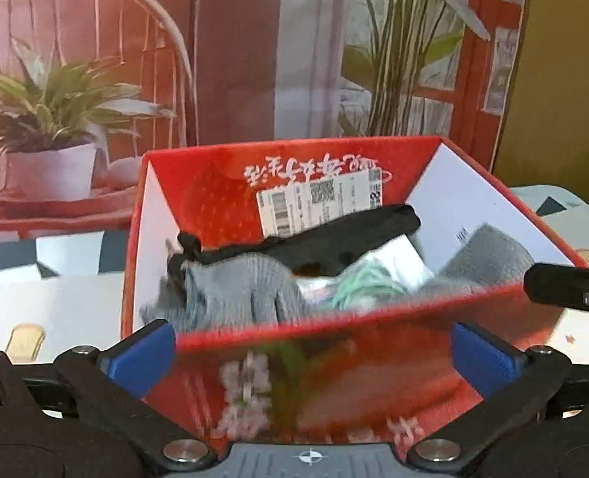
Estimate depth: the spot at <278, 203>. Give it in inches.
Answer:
Around 15.4 inches
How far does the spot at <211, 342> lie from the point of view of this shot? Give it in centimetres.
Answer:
Around 18.7 centimetres
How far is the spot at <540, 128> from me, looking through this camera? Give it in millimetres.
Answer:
Around 594 millimetres
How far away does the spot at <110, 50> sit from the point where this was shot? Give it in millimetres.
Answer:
Around 435 millimetres
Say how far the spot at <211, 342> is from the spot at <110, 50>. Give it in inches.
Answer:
Around 16.1 inches
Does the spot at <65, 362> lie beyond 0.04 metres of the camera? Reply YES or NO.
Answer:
YES
